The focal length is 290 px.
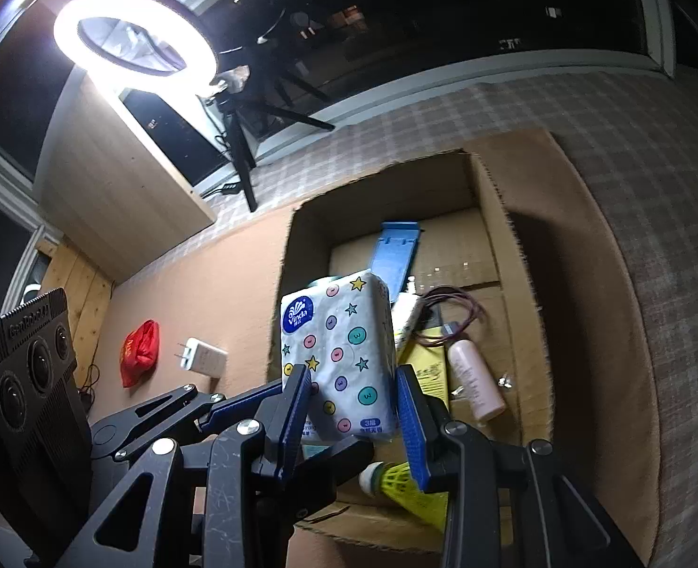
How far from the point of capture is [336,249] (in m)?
0.290

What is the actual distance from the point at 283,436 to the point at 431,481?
43 mm

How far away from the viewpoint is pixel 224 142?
0.436 metres

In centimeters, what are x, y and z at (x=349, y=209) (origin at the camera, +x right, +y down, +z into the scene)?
(0.0, -6.7, 25.9)

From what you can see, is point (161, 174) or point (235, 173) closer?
point (161, 174)

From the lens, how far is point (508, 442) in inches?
5.67

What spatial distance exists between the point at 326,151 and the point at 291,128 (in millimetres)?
128

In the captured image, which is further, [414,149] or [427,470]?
[414,149]

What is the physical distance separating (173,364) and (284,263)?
28.1 centimetres

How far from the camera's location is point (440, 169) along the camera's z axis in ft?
0.699

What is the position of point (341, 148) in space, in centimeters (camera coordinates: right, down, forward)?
(-1.1, -20.1, 39.9)

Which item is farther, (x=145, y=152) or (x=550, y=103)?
(x=145, y=152)

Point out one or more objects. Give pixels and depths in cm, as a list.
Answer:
- red crumpled bag (139, 350): 37.2 cm
- small pink bottle (475, 379): 15.6 cm
- black tripod (237, 139): 37.1 cm
- yellow flat carton (428, 376): 18.9 cm

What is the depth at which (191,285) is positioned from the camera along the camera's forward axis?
427 mm

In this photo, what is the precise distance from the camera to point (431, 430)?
74 millimetres

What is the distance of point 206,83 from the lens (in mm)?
278

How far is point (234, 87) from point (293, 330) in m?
0.381

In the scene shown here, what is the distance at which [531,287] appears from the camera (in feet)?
0.425
